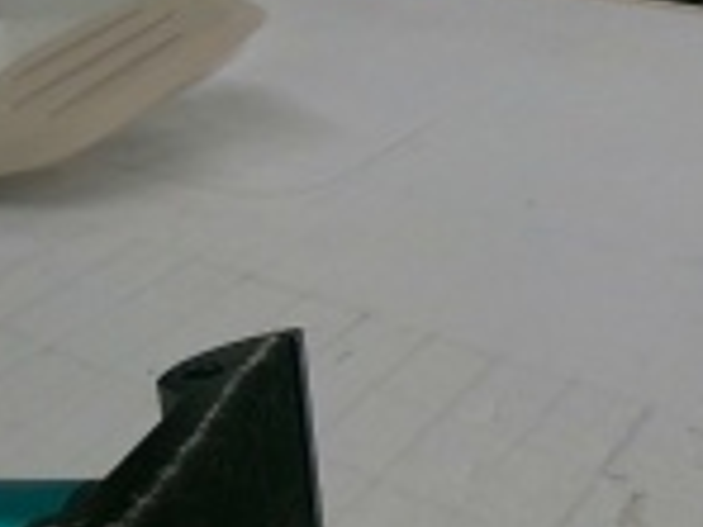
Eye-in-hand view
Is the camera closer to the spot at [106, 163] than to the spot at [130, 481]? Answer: No
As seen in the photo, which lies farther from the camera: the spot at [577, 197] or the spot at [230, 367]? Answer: The spot at [577, 197]
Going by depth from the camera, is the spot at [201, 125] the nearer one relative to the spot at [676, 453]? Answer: No
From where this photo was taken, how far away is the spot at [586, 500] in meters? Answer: 0.196 meters
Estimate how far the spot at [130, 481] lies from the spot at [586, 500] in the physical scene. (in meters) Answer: 0.139 meters
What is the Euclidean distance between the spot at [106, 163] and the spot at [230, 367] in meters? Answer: 0.275 meters
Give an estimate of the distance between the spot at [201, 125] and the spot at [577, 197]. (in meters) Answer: 0.139 meters
